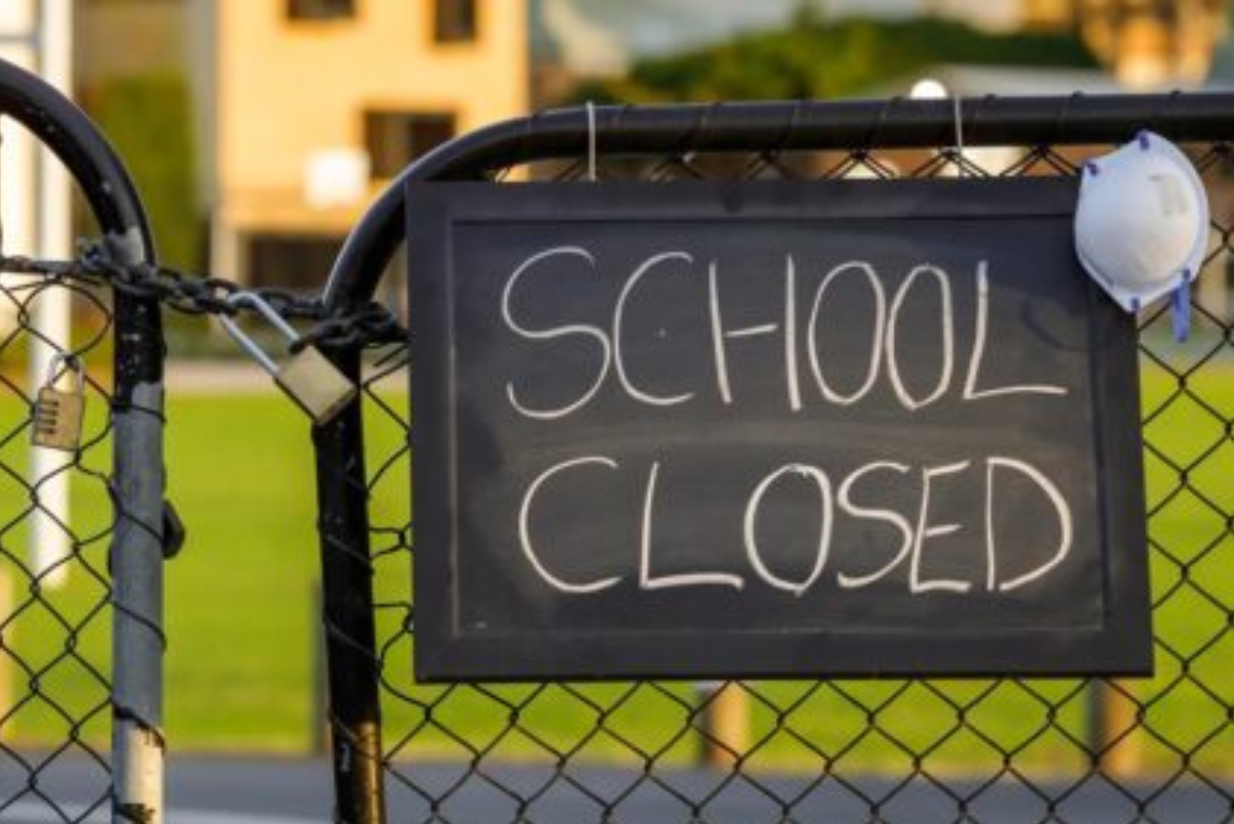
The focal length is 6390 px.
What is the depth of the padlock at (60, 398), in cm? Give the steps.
Edge pixels: (66, 355), (57, 451)
Real span ≈ 11.3 cm
Span in the image = sqrt((66 - 57)^2 + (451 - 355)^2) = 96 px
Distance = focal length * real span / span in the image = 6390 * 11.3 / 96 = 752.2 cm
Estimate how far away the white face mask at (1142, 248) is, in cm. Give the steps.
Edge pixels: (1174, 144), (1175, 339)
Real span ≈ 23.2 cm
Span in the image = sqrt((1175 - 1174)^2 + (339 - 144)^2) = 195 px
Distance = focal length * real span / span in the image = 6390 * 23.2 / 195 = 760.2 cm
